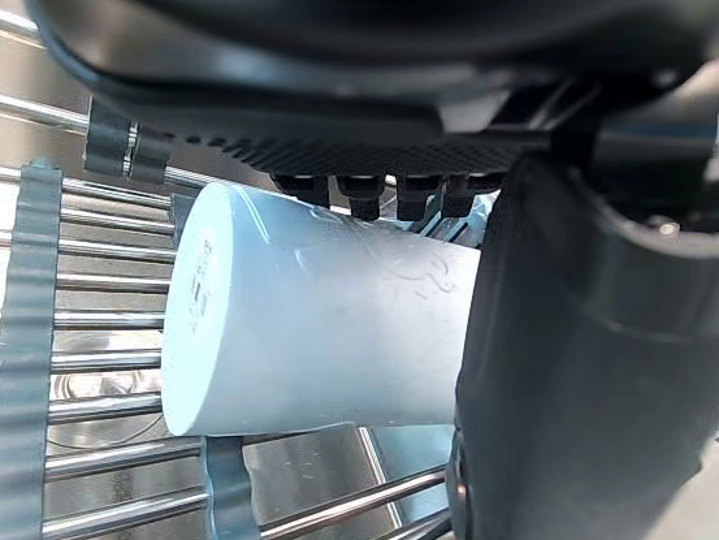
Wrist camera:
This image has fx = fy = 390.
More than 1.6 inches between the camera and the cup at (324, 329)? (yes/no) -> Yes.
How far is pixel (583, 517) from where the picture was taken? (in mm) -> Depth: 57 millimeters.
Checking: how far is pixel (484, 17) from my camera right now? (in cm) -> Around 4.1 centimeters.
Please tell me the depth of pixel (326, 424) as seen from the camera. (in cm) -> Somewhere near 9.5 centimeters.
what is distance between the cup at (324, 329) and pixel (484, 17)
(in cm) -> 6.4 centimeters
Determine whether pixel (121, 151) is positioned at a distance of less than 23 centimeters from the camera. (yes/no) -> Yes.
